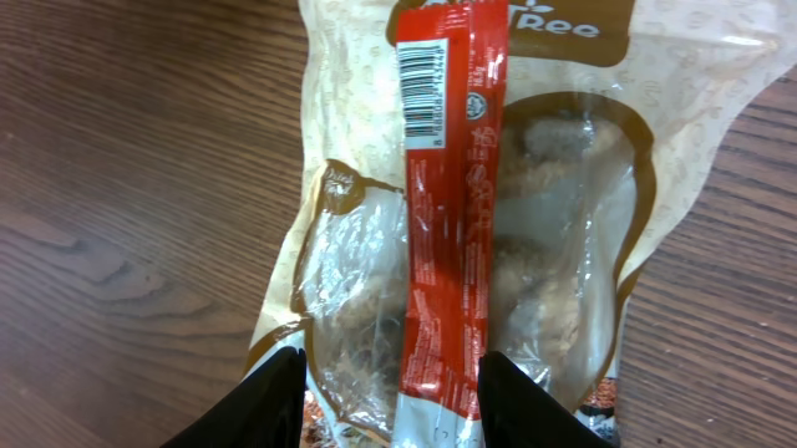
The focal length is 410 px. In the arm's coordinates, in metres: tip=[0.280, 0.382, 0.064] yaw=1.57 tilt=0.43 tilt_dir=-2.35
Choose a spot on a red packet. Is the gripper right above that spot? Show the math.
Red packet: at (452, 36)
Where the gripper would land: (431, 315)
Error right in the image ≈ 0.005 m
Error up in the image ≈ 0.085 m
Image right, in the arm's axes = (cos(yaw), sin(yaw)) = (cos(1.57), sin(1.57)) = (0.001, 1.000)
Image up, in the arm's axes = (-sin(yaw), cos(yaw)) = (-1.000, 0.001)
Move = error right × image right + error up × image up = 0.005 × (0.001, 1.000) + 0.085 × (-1.000, 0.001) = (-0.085, 0.005) m
Goal = tip + move = (0.280, 0.382) + (-0.085, 0.005) = (0.195, 0.387) m
Length of the move = √((-0.085)² + 0.005²) = 0.085 m
Lined up (within 0.02 m)? 0.085 ≥ 0.02, so no
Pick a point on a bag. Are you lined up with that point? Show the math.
Bag: at (638, 74)
Where the gripper would land: (431, 315)
Error right in the image ≈ 0.056 m
Error up in the image ≈ 0.074 m
Image right, in the arm's axes = (cos(yaw), sin(yaw)) = (cos(1.57), sin(1.57)) = (0.001, 1.000)
Image up, in the arm's axes = (-sin(yaw), cos(yaw)) = (-1.000, 0.001)
Move = error right × image right + error up × image up = 0.056 × (0.001, 1.000) + 0.074 × (-1.000, 0.001) = (-0.074, 0.056) m
Goal = tip + move = (0.280, 0.382) + (-0.074, 0.056) = (0.206, 0.438) m
Length of the move = √((-0.074)² + 0.056²) = 0.093 m
Lined up (within 0.02 m)? 0.093 ≥ 0.02, so no
